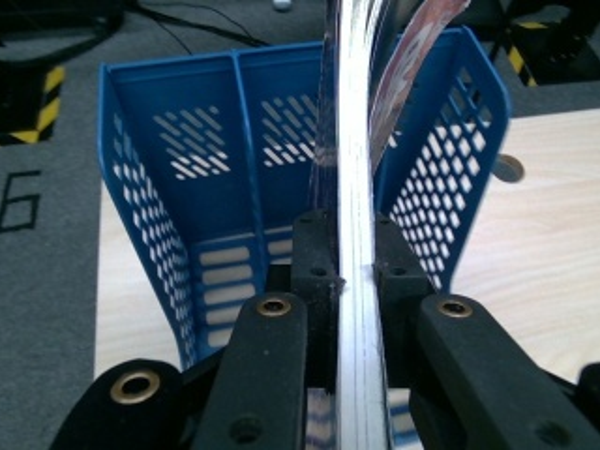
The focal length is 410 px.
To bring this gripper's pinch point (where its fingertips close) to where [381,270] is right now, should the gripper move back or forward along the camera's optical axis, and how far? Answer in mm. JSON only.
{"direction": "back", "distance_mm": 30}

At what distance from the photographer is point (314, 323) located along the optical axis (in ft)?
0.271

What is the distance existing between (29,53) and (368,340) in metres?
1.874

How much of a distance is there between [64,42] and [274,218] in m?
1.525

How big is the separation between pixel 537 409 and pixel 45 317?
49.55 inches

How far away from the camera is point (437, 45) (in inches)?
11.89

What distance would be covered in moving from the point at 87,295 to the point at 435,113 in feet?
3.496

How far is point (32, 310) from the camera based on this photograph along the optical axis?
1083mm

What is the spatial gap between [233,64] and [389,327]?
22.4cm

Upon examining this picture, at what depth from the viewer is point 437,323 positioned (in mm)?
69

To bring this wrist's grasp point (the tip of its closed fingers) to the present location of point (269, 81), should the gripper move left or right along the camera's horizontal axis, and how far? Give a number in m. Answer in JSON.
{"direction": "left", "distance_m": 0.035}

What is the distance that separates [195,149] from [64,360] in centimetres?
93.6

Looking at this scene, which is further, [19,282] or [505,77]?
[505,77]

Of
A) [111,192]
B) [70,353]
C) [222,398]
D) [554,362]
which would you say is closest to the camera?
[222,398]

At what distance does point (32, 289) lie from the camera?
1109 mm

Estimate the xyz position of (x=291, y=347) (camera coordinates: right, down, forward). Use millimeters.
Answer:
(-1, 19, 64)

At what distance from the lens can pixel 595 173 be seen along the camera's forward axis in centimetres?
57.2

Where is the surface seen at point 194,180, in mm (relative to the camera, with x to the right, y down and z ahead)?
(-101, -42, 391)

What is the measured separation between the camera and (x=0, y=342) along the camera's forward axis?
3.427ft

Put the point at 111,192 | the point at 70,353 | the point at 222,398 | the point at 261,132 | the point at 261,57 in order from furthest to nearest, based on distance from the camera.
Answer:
the point at 70,353 → the point at 261,132 → the point at 261,57 → the point at 111,192 → the point at 222,398

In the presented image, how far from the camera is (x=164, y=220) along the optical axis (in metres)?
0.370

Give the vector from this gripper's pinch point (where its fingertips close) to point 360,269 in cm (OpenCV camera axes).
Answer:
(0.1, 0.2, -2.8)

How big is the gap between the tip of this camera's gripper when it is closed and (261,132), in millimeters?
257

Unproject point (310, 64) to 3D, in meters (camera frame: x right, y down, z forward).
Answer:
(0.008, -0.118, 0.298)

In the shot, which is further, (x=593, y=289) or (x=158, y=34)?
(x=158, y=34)

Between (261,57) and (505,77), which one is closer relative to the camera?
(261,57)

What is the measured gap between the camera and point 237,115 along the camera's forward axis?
32.7 centimetres
